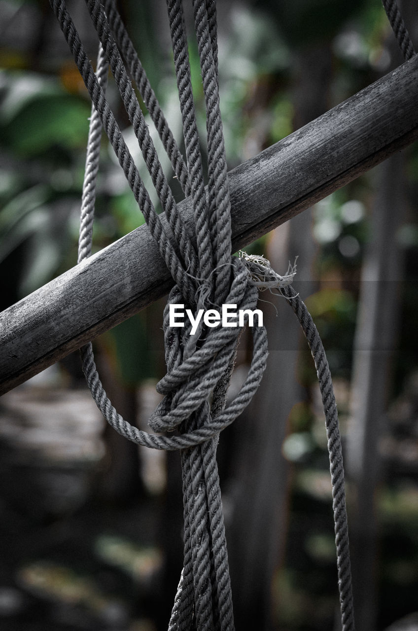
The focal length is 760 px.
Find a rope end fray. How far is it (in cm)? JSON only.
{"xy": [266, 272], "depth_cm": 54.1}
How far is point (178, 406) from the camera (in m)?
0.509
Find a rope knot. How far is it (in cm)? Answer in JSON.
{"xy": [199, 351], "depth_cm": 50.3}
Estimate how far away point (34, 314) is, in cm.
53.4
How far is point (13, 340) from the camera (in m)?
0.536
